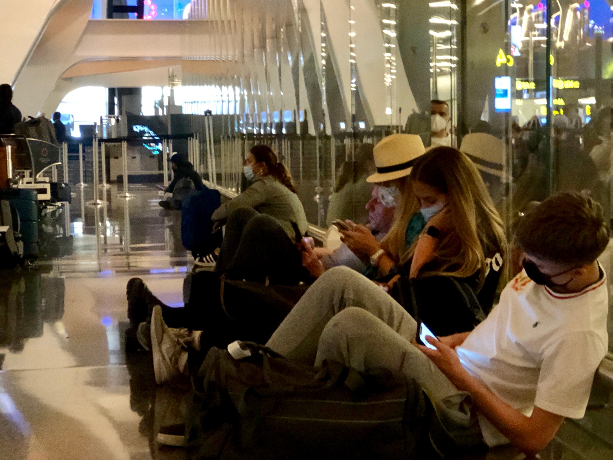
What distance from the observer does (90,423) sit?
281 centimetres

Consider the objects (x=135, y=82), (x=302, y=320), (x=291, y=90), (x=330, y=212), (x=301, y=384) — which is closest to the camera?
(x=301, y=384)

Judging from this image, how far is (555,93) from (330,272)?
124 cm

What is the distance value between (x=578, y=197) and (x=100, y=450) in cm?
176

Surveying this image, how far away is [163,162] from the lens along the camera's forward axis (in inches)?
741

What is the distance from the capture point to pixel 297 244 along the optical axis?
12.6ft

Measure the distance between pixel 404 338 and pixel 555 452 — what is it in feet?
2.08

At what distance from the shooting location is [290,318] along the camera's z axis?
2.64 metres

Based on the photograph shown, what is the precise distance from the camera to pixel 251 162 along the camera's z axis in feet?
18.4

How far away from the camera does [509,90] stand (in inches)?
156

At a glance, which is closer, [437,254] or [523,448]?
[523,448]

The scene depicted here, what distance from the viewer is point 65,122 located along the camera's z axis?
32906 millimetres

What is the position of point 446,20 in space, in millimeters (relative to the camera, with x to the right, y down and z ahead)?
(900, -1346, 4820)

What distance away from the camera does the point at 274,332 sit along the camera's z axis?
2869 millimetres

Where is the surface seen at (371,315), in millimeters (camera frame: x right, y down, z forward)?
(200, 263, 2316)

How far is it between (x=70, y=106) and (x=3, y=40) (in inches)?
813

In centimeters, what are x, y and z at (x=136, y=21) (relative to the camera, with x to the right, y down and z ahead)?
(-521, -638, 2295)

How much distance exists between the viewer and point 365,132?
543 centimetres

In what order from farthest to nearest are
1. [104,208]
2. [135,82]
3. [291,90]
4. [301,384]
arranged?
[135,82], [104,208], [291,90], [301,384]

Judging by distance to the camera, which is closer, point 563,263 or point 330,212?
point 563,263

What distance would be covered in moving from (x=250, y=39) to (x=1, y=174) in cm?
393

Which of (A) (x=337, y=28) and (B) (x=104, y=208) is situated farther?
(B) (x=104, y=208)

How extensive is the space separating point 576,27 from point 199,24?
14510 mm
